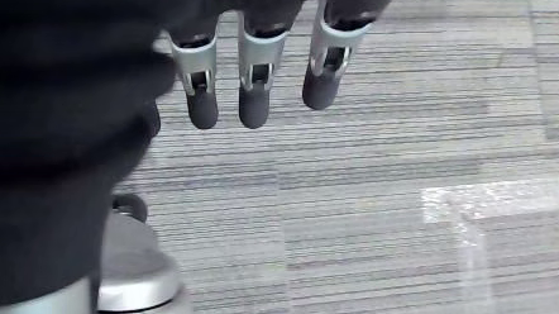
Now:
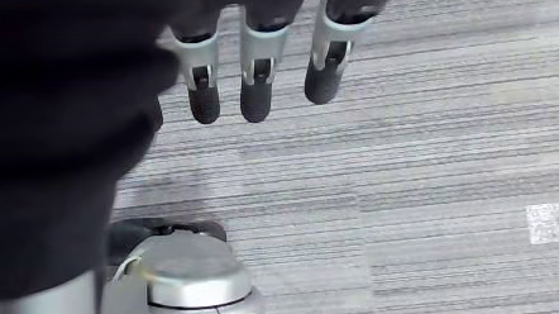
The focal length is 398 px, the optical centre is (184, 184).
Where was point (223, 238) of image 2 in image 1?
[144, 216]
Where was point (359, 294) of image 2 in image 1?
[275, 268]
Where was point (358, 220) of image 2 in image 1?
[277, 198]
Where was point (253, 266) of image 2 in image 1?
[175, 240]
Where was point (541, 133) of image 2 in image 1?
[441, 122]
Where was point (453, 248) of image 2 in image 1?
[359, 225]
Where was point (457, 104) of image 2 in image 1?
[373, 89]
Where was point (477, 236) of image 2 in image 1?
[380, 214]
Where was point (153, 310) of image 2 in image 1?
hidden
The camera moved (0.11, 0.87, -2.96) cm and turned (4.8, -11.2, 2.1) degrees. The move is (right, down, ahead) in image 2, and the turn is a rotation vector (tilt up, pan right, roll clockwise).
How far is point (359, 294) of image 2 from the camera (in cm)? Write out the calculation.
In image 1: (275, 268)
Lens distortion: small
Corrected for the turn = (275, 268) rotated by (-4.8, 11.2, -2.1) degrees = (369, 306)
Shift in y = 306 - 294 = 12 px
Pixels from centre = 306 - 184 = 122 px
Depth = (focal length × move down - pixels from centre × move ahead) / shift = (398 × 0.87 - 122 × (-2.96)) / 12 = (346.26 - (-361.12)) / 12 = 707.38 / 12 = 58.9 cm
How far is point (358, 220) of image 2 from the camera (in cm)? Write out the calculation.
In image 1: (277, 198)
Lens distortion: small
Corrected for the turn = (277, 198) rotated by (-4.8, 11.2, -2.1) degrees = (366, 229)
Shift in y = 229 - 220 = 9 px, too small to triangulate
Depth ≈ 60.3 cm
